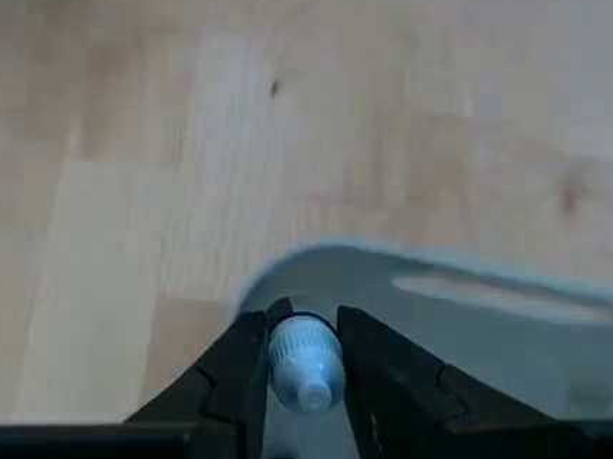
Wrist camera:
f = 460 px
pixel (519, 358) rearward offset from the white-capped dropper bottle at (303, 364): 9 centimeters
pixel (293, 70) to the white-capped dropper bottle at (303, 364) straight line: 14 centimeters
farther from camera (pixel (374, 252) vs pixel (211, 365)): Pixel (374, 252)
